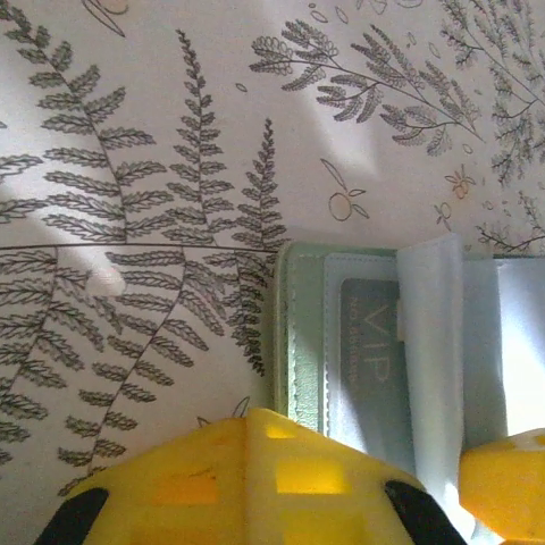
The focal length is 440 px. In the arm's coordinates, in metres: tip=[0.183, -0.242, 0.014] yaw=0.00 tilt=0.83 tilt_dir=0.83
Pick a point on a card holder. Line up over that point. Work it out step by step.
Card holder: pixel (303, 341)
Where the gripper would land: (236, 432)
Gap right in the image ≈ 0.013 m
Gap up in the image ≈ 0.020 m
Image right, in the arm's axes = (cos(yaw), sin(yaw)) = (cos(0.00), sin(0.00)) = (1.000, 0.000)
Image up, in the arm's axes = (-sin(yaw), cos(yaw)) = (0.000, 1.000)
Move = gap right · image right + gap up · image up = 0.013 · (1.000, 0.000) + 0.020 · (0.000, 1.000) = (0.013, 0.020) m
New position = tip + move = (0.183, -0.242) + (0.013, 0.020) = (0.196, -0.222) m
Distance to move = √(0.013² + 0.020²) = 0.024 m
Lined up before moving (within 0.02 m)? 0.024 ≥ 0.02, so no
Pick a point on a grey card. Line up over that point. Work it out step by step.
Grey card: pixel (376, 341)
Where the gripper would land: (236, 432)
Gap right in the image ≈ 0.036 m
Gap up in the image ≈ 0.019 m
Image right, in the arm's axes = (cos(yaw), sin(yaw)) = (cos(0.00), sin(0.00)) = (1.000, 0.000)
Image up, in the arm's axes = (-sin(yaw), cos(yaw)) = (0.000, 1.000)
Move = gap right · image right + gap up · image up = 0.036 · (1.000, 0.000) + 0.019 · (0.000, 1.000) = (0.036, 0.019) m
New position = tip + move = (0.183, -0.242) + (0.036, 0.019) = (0.219, -0.223) m
Distance to move = √(0.036² + 0.019²) = 0.041 m
Lined up before moving (within 0.02 m)? 0.041 ≥ 0.02, so no
